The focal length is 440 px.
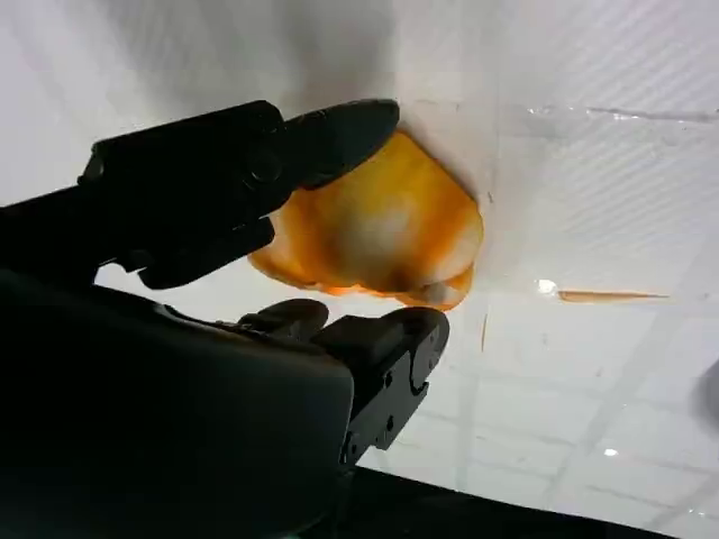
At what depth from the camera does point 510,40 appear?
13.0 cm

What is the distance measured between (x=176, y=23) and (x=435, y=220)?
120mm

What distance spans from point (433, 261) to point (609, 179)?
69 millimetres

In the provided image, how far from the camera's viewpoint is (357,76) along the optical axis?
154 mm

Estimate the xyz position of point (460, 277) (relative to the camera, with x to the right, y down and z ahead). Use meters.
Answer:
(0.040, 0.002, 0.179)

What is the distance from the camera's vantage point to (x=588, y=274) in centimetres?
19.2

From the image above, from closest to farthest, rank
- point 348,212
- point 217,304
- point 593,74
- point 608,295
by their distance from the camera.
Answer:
point 593,74 → point 348,212 → point 608,295 → point 217,304

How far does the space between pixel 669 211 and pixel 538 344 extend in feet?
0.344

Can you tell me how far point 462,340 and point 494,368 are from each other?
1.33 inches

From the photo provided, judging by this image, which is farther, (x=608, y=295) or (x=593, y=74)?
(x=608, y=295)

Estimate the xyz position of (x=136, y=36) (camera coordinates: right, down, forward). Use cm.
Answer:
(-8.7, -9.3, 17.0)

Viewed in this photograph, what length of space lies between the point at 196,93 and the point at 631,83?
158 millimetres

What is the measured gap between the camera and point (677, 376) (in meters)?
0.227

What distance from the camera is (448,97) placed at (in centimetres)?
14.9

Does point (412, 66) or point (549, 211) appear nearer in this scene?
point (412, 66)

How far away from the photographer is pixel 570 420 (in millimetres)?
297

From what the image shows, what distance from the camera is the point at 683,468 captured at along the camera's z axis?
0.987ft

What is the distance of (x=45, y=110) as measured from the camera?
219 mm

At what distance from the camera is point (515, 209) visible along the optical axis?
0.177 metres

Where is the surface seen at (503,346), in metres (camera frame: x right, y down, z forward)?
(0.083, 0.042, 0.253)

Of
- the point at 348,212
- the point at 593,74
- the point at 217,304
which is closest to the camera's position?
the point at 593,74

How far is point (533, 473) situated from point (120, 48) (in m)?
0.425

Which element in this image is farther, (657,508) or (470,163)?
(657,508)
